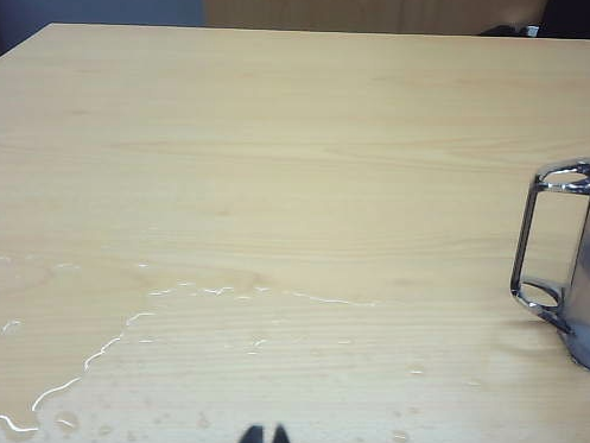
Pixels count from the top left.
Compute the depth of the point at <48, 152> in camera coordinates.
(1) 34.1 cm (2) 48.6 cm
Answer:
(2)
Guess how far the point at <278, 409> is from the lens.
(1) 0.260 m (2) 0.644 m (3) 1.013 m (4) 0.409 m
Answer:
(1)
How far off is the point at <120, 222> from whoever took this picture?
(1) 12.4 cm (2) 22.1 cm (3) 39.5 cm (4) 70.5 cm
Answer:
(3)
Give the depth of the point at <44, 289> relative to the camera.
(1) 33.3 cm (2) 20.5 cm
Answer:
(1)
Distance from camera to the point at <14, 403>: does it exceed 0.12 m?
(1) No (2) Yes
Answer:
(2)
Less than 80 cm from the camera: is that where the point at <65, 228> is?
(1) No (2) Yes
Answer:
(2)
